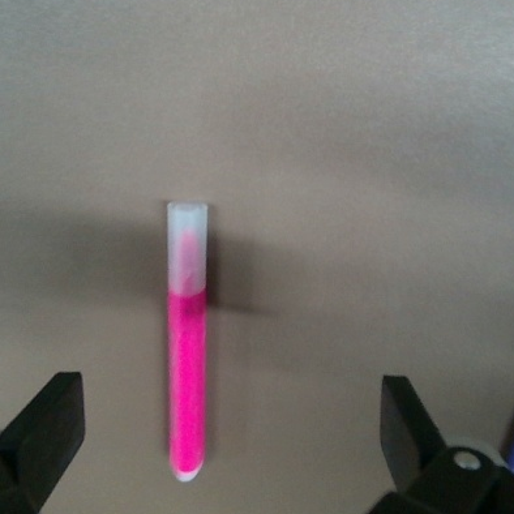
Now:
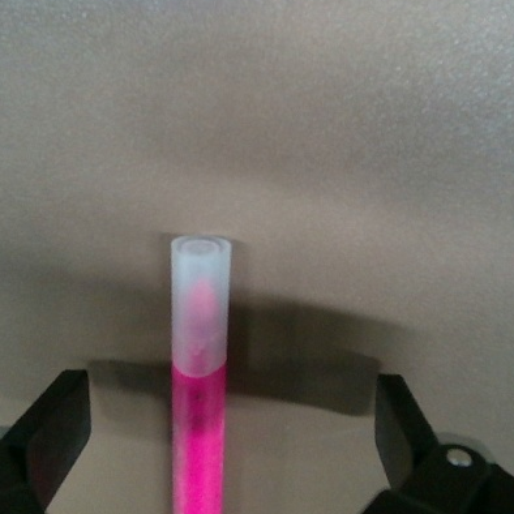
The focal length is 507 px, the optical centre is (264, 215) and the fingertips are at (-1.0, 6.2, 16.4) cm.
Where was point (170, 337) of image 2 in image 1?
[166, 271]
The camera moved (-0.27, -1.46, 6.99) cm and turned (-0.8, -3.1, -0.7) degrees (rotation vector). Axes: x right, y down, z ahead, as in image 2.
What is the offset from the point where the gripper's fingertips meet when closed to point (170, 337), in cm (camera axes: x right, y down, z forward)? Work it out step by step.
Same point in image 1: (166, 271)
Lens distortion: small
With the camera's turn undone = (166, 271) rotated by (0.8, 3.1, 0.7) degrees = (194, 262)
Parallax in y = 262 - 337 = -75 px
Pixels from centre = 262 - 215 = 47 px
Depth = (focal length * move down - pixels from centre * move ahead) / parallax = (507 * (-1.46) - 47 * 6.99) / (-75) = (-740.22 - 328.53) / (-75) = -1068.75 / (-75) = 14.2 cm
Right of the camera = (x - centre x) * depth / focal length = (170 - 264) * 14.2 / 507 = -2.6 cm
Down from the camera = (y - centre y) * depth / focal length = (337 - 215) * 14.2 / 507 = 3.4 cm
From the fingertips = (right, down, depth) - fingertips = (-2.6, 3.4, 14.2) - (-1.0, 6.2, 16.4) = (-1.6, -2.8, -2.2) cm
Between the fingers? no
